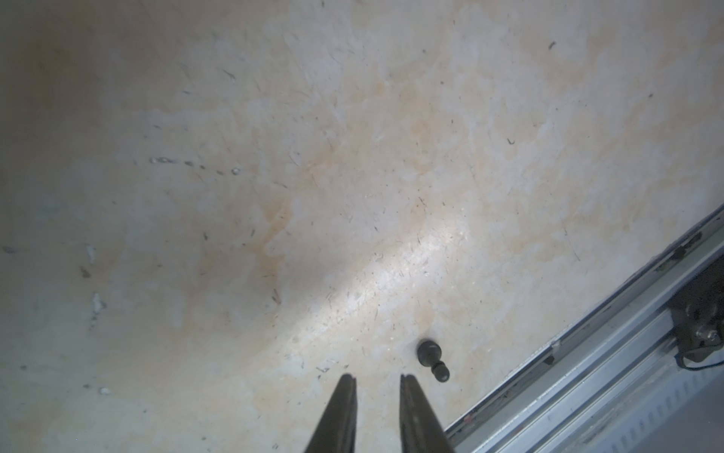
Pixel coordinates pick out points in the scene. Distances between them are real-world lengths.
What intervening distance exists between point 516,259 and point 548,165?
5.7 cm

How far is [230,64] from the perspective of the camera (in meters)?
0.107

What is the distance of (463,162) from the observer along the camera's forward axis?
14.0 centimetres

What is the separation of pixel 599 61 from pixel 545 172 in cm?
6.5

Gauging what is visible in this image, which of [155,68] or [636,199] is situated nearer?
[155,68]

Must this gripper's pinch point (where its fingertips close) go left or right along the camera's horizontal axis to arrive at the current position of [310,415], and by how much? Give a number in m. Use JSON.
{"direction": "left", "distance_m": 0.034}

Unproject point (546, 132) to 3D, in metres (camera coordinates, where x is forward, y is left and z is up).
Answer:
(0.149, -0.105, 0.057)

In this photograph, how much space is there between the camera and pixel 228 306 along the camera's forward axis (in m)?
0.126

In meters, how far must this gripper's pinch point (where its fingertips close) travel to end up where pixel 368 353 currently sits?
0.057

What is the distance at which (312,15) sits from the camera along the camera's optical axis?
0.360 feet

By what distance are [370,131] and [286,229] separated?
0.203 ft

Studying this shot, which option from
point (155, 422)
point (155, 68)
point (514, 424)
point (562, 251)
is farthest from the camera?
point (514, 424)

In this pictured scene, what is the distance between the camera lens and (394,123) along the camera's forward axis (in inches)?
5.01

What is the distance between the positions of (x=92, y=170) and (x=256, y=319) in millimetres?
90

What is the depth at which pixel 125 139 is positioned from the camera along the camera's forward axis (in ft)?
0.339

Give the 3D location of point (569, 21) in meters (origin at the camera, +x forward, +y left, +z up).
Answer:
(0.138, -0.110, 0.110)

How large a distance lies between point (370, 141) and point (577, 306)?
0.185m

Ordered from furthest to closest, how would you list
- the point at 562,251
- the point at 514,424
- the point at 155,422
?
the point at 514,424, the point at 562,251, the point at 155,422

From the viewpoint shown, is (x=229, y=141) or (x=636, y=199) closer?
(x=229, y=141)

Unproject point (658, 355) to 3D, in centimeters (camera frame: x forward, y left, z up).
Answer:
(21.4, -24.7, -9.4)

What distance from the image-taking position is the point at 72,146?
0.327 ft

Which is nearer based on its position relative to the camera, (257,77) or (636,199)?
(257,77)

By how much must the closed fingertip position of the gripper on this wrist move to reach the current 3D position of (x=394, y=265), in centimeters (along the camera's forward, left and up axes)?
(4.7, -1.5, 3.5)

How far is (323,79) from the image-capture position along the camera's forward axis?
0.116 m

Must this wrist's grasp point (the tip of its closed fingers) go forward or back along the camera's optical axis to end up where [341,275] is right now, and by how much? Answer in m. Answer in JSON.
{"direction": "forward", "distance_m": 0.041}

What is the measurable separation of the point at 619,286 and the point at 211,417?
28.4cm

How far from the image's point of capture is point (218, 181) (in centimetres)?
11.4
